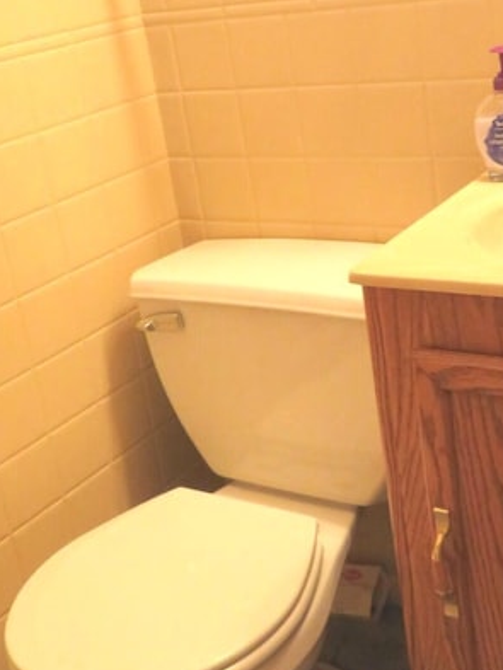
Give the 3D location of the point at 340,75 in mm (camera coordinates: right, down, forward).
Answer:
(137, -400, 1497)

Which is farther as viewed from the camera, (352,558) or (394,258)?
(352,558)

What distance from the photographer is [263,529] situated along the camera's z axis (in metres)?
1.38

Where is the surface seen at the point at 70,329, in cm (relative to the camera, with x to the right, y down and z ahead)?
(-29, -1, 161)

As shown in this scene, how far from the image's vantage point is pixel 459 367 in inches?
41.6

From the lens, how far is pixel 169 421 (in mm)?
1831

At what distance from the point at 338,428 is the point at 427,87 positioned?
520 millimetres

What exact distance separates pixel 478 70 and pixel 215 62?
45cm

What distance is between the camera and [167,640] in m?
1.21

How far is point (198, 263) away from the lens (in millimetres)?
1576

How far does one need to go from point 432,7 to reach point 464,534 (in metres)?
0.74

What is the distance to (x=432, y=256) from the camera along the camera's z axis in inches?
42.4

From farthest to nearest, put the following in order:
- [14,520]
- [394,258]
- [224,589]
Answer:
[14,520], [224,589], [394,258]

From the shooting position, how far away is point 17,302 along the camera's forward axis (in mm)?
1523

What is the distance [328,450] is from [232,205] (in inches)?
18.9

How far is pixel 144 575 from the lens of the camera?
1.33m

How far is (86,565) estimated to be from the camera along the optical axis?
137cm

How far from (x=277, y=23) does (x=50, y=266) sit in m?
0.52

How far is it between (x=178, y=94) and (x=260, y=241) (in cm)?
29

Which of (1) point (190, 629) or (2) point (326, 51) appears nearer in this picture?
(1) point (190, 629)

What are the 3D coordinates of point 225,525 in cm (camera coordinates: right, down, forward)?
(-3, 27, 140)

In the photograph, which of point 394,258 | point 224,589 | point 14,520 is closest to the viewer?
point 394,258

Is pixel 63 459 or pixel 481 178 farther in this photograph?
pixel 63 459
